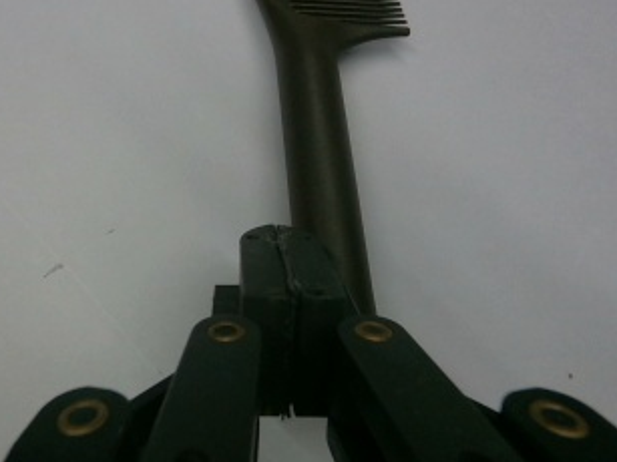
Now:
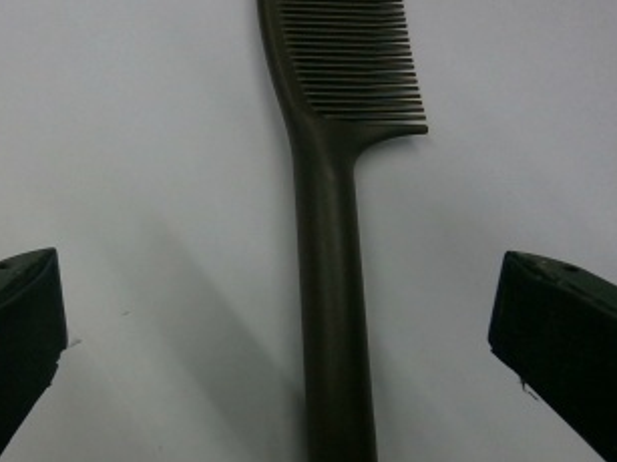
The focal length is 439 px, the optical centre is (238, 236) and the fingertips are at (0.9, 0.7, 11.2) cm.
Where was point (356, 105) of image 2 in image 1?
[337, 7]
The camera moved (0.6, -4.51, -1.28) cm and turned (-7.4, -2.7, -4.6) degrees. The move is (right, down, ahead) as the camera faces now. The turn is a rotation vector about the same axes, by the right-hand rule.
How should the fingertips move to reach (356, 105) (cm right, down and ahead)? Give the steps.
In image 1: (337, 7)
Lens distortion: small
Corrected for the turn = (337, 7) rotated by (7.4, 2.7, 4.6) degrees = (390, -64)
Parallax in y = -64 - 105 = -169 px
Pixels from centre = -64 - 236 = -300 px
Depth = (focal length * move down - pixels from centre * move ahead) / parallax = (439 * (-4.51) - (-300) * (-1.28)) / (-169) = (-1979.89 - 384) / (-169) = -2363.89 / (-169) = 14.0 cm
Right of the camera = (x - centre x) * depth / focal length = (356 - 238) * 14.0 / 439 = 3.8 cm
Down from the camera = (y - centre y) * depth / focal length = (105 - 236) * 14.0 / 439 = -4.2 cm
Offset = (right, down, depth) - fingertips = (3.8, -4.2, 14.0) - (0.9, 0.7, 11.2) = (2.9, -4.9, 2.8) cm
Would the fingertips close on that exact spot? no
